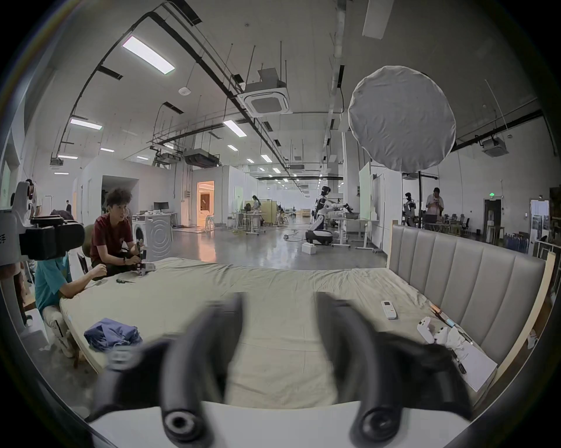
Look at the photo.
1. Of the two, the surface at (208, 118) and the surface at (196, 177), which one is farther back?
It would be the surface at (196, 177).
2. What's the range from the camera to the surface at (337, 237)?
Estimated at 4.89 m.
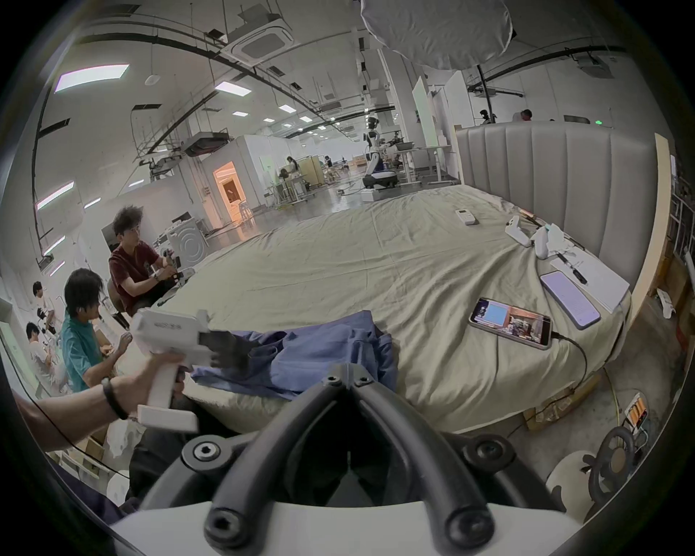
3. Of the two, the surface at (181, 242) and the surface at (341, 251), which one is farther back?
It would be the surface at (181, 242).
4. What's the range from the camera to the surface at (494, 130)?
Estimated at 0.56 m.
